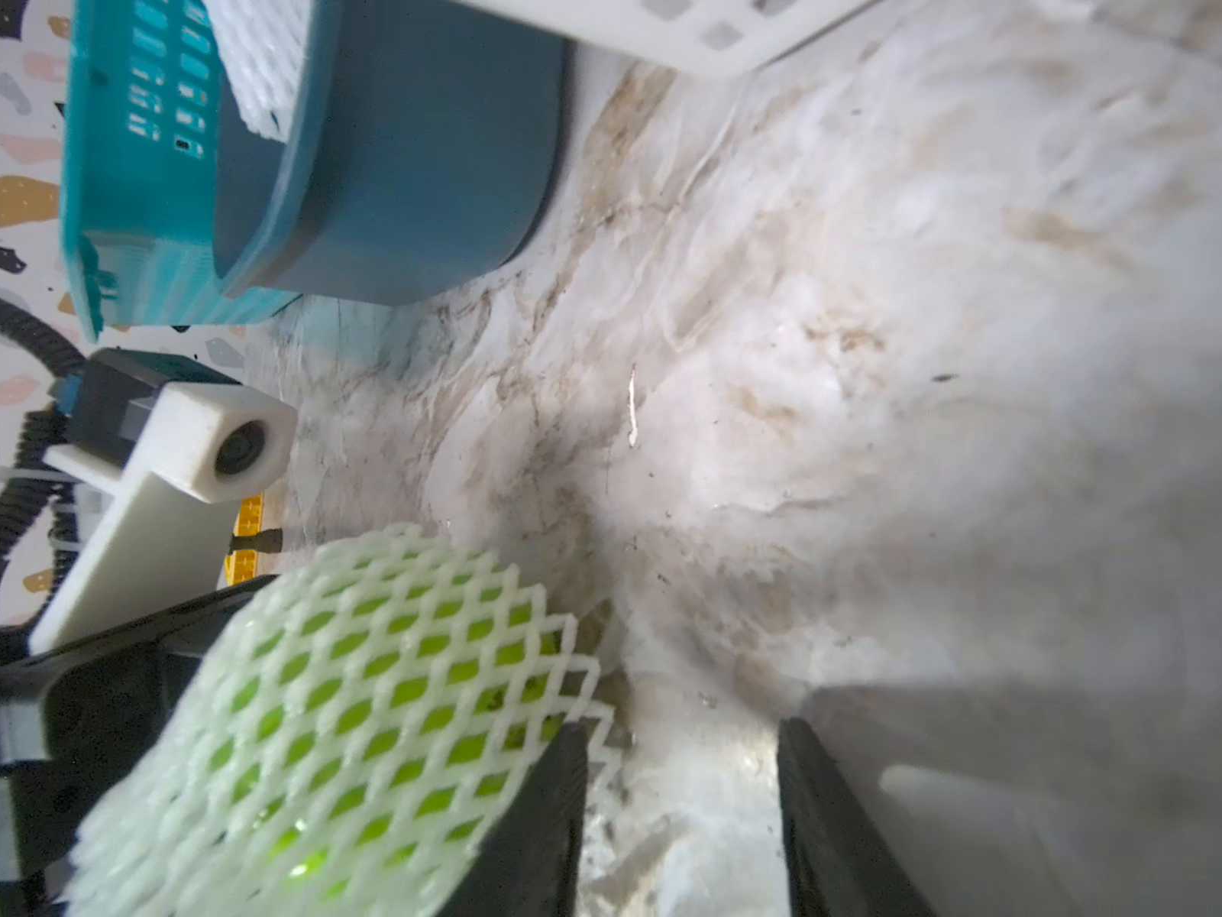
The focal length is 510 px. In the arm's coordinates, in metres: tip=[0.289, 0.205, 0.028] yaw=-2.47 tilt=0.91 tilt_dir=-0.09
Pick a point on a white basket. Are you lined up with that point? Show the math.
White basket: pixel (716, 40)
Where the gripper would land if lowered straight down: (737, 724)
Gap right in the image ≈ 0.013 m, ignoring height (the point only appears left of the landing spot because of the viewpoint)
Gap up in the image ≈ 0.120 m
Image right, in the arm's axes = (cos(yaw), sin(yaw)) = (cos(-2.47), sin(-2.47)) = (-0.783, -0.622)
Image up, in the arm's axes = (-sin(yaw), cos(yaw)) = (0.622, -0.783)
Move = gap right × image right + gap up × image up = 0.013 × (-0.783, -0.622) + 0.120 × (0.622, -0.783) = (0.064, -0.102) m
Goal = tip + move = (0.289, 0.205) + (0.064, -0.102) = (0.353, 0.103) m
Distance to move = √(0.064² + (-0.102)²) = 0.120 m
Lined up (within 0.02 m)? 0.120 ≥ 0.02, so no
